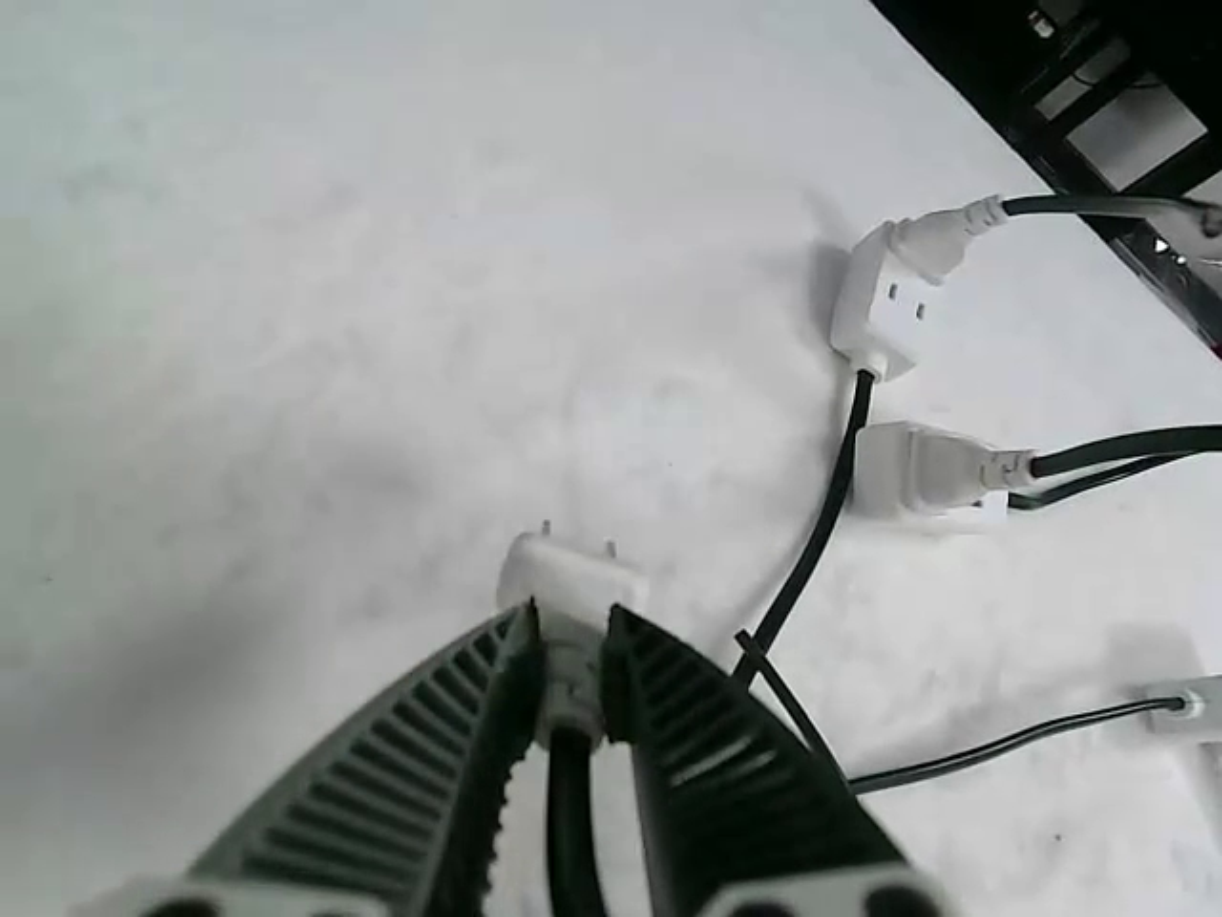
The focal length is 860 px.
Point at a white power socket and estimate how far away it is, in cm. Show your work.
Position in the image: (884, 314)
Edge pixels: (843, 287), (934, 316)
Apparent span = √((934 − 843)² + (316 − 287)²) = 96 px
Real span ≈ 3.0 cm
Depth = focal length × real span ÷ apparent span = 860 × 3.0 ÷ 96 = 26.9 cm
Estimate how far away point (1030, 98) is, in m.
1.176
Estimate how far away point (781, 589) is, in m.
0.229
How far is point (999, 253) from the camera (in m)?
0.347
